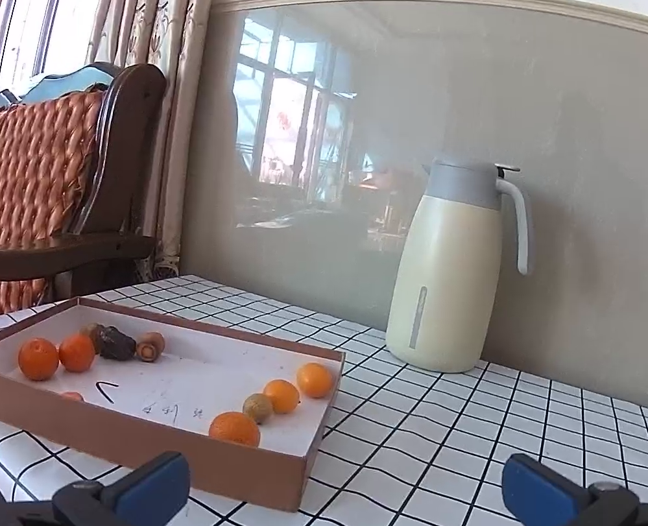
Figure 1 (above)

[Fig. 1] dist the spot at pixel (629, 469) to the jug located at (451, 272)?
About 31.4 centimetres
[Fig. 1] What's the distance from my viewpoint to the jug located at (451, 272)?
About 58.3 centimetres
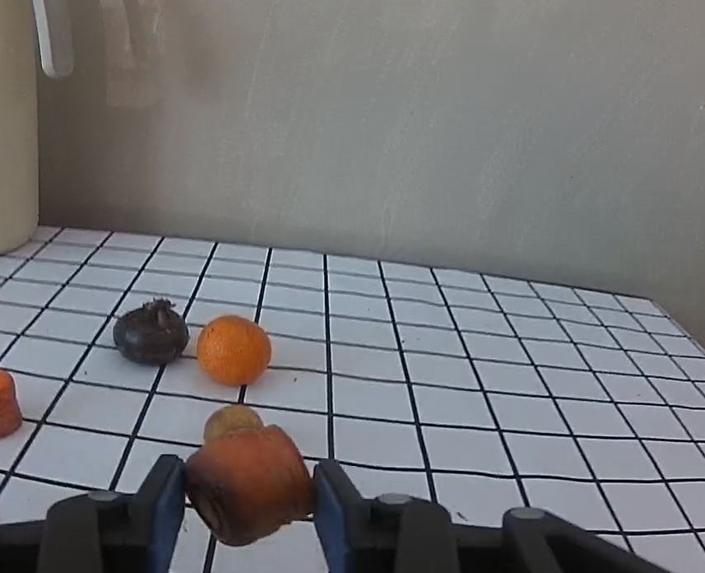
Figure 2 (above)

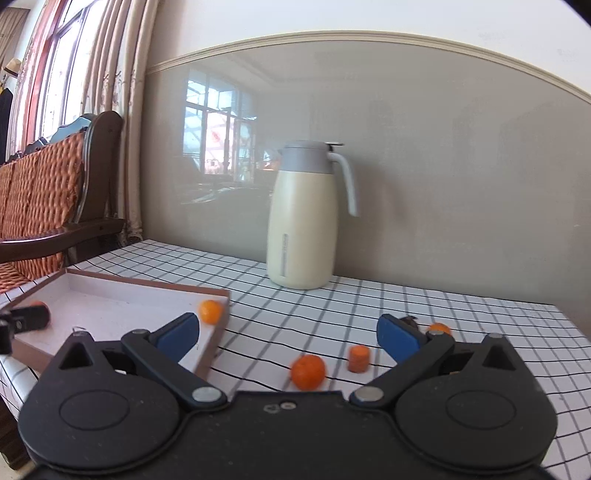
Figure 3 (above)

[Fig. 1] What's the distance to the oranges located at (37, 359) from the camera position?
About 40.2 centimetres
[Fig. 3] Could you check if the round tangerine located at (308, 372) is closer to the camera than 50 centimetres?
Yes
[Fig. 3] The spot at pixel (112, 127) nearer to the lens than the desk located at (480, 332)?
No
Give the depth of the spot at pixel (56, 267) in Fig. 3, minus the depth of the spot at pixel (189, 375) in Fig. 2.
29.1 centimetres
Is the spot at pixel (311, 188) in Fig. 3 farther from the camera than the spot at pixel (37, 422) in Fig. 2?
Yes
